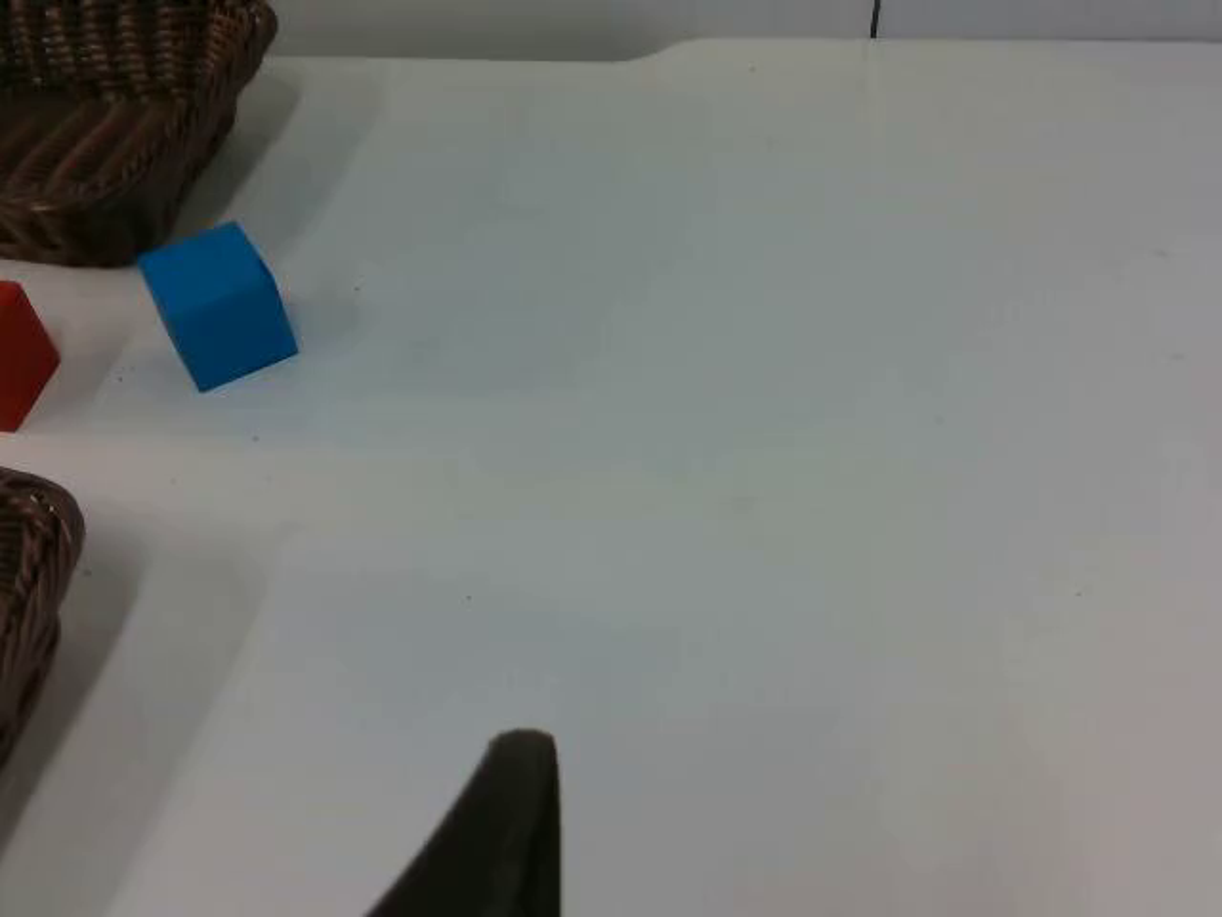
Is the blue cube @ (210, 281) less wide than 9cm?
A: No B: Yes
B
Measured from the basket @ (121, 90), is the red cube @ (41, 362) up or down in the camera frame?
A: up B: down
B
Determine whether the basket @ (121, 90) is down or up from the blue cube @ (210, 281) in the image.
A: down B: up
B
Does the blue cube @ (210, 281) have to move left or right to be centred horizontally in the picture?
A: left B: right
B
